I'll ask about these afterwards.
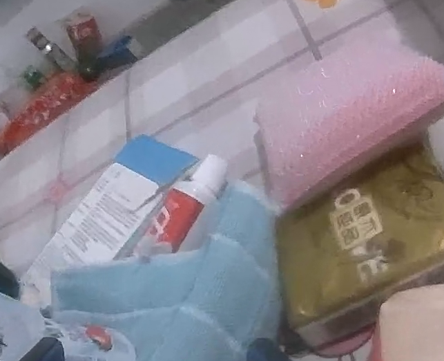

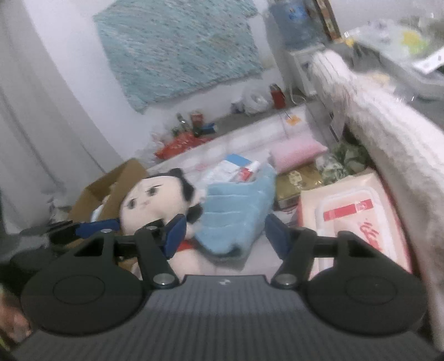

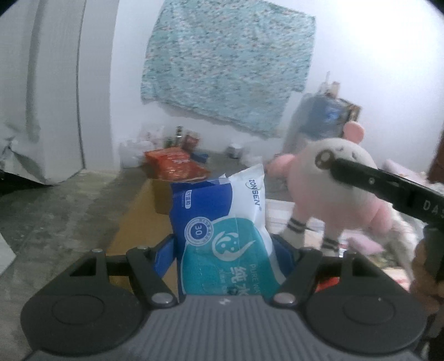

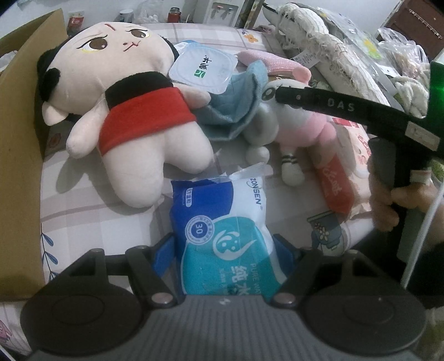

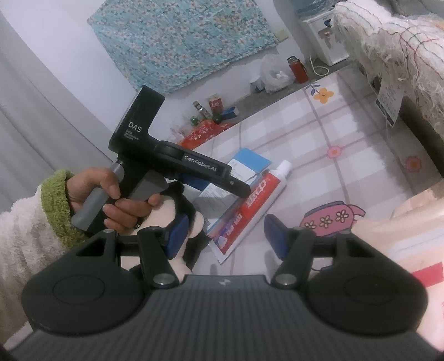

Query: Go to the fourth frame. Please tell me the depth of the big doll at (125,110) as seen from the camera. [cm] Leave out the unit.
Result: 14.3
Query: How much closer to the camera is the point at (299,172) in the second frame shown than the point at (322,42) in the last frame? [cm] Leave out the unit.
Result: 75.3
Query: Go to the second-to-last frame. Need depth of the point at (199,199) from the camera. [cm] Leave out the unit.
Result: 13.3
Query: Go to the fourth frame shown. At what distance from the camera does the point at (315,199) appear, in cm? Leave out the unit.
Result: 24.4
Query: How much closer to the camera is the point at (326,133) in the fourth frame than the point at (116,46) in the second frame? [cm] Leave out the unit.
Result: 118.7
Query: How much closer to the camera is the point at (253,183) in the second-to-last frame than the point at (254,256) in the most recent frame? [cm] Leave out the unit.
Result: 8.9
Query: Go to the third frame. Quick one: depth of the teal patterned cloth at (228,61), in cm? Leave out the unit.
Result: 146.3
